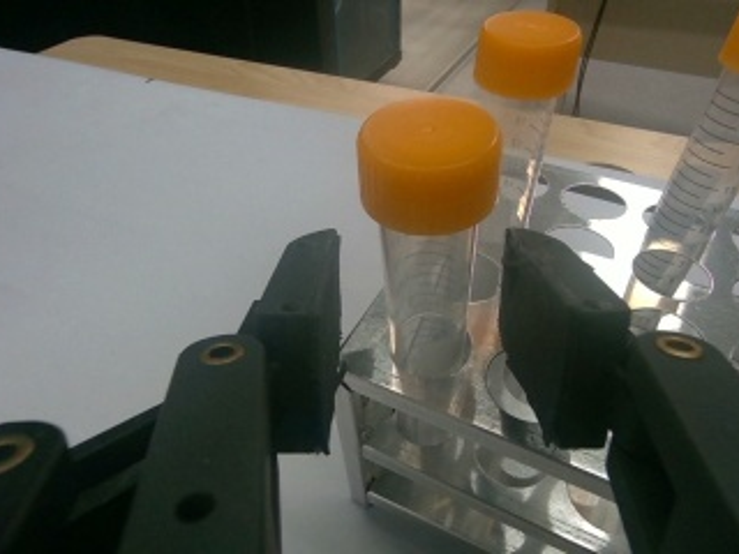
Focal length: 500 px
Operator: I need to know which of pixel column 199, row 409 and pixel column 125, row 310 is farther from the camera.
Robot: Pixel column 125, row 310
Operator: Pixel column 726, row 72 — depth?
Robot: 110 mm
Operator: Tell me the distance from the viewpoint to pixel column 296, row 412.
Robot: 83 mm
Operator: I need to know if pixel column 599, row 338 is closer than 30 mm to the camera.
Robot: No
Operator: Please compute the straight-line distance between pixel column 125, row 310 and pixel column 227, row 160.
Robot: 126 mm
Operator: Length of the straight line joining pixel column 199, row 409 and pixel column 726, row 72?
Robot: 129 mm
